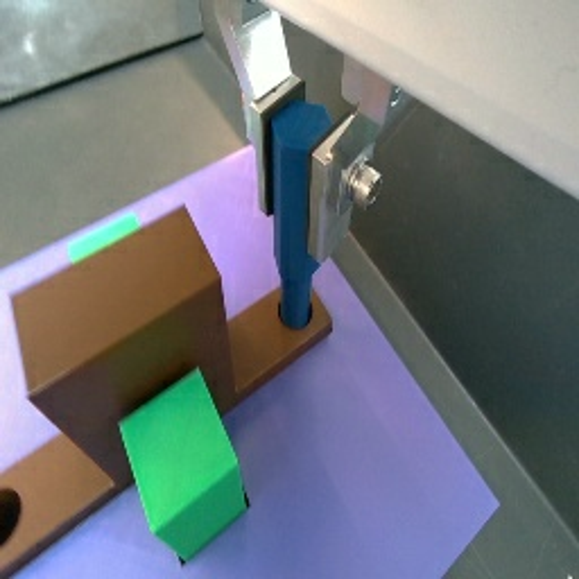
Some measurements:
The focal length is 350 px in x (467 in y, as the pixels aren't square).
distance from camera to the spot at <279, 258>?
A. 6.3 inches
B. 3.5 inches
A
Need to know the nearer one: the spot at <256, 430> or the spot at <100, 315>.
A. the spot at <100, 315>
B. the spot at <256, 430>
A
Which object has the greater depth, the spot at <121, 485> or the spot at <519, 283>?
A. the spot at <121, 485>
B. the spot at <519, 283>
B
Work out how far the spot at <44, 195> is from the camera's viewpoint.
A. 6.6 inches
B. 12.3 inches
B
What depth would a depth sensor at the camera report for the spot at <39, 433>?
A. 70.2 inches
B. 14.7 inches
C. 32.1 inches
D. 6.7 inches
D
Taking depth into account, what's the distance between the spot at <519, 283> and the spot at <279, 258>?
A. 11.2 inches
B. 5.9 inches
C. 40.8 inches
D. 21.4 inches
B
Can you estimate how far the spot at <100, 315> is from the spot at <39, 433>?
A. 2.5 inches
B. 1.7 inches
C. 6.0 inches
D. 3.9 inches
D
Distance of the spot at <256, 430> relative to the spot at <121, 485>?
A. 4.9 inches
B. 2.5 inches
B
